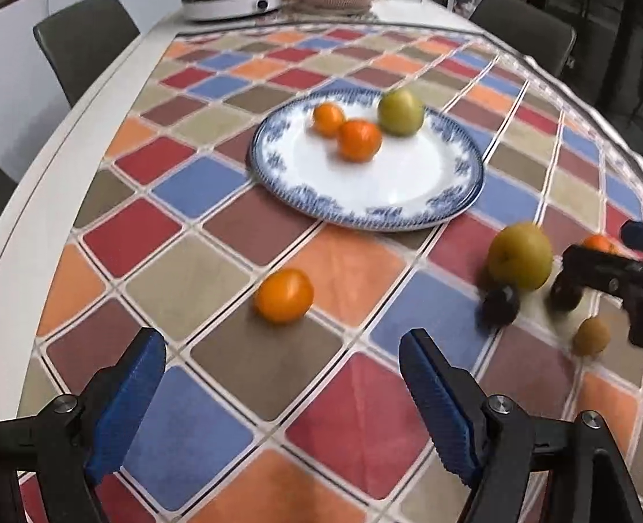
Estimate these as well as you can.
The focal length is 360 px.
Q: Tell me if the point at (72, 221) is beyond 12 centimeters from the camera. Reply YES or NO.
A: YES
